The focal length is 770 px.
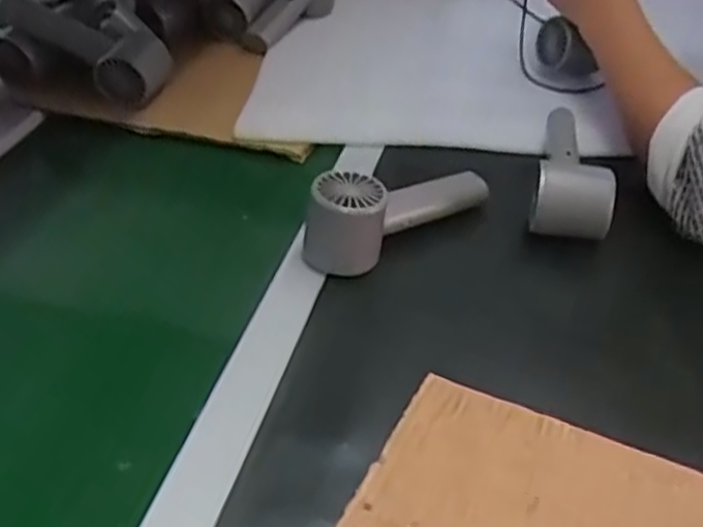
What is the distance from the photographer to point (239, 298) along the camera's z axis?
561mm

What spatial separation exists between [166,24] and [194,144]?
0.666 feet

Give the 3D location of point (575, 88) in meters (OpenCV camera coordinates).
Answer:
(0.229, -0.179, 0.776)

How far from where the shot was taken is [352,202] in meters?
0.53

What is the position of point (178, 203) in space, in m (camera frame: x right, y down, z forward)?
(-0.145, -0.051, 0.653)

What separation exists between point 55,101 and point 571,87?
505mm

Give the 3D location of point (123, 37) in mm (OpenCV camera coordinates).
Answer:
(-212, -210, 727)

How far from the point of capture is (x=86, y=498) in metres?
0.45

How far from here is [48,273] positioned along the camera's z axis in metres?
0.58

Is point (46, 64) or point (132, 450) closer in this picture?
point (132, 450)

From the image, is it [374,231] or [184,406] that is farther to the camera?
[374,231]

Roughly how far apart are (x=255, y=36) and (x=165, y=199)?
26.5 cm

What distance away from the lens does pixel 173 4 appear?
813mm

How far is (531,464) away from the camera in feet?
1.39

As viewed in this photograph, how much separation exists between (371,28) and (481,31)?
0.15m

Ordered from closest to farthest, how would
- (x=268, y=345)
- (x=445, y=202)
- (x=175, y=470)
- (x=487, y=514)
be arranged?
(x=487, y=514)
(x=175, y=470)
(x=268, y=345)
(x=445, y=202)

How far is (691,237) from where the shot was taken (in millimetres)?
572

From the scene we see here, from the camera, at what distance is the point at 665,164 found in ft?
1.94

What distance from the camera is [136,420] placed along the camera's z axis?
1.524 feet

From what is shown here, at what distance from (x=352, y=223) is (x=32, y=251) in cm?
25.0

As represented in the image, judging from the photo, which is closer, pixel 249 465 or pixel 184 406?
pixel 249 465

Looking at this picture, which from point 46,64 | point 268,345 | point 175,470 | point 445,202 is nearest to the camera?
point 175,470

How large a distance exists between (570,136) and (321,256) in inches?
10.59
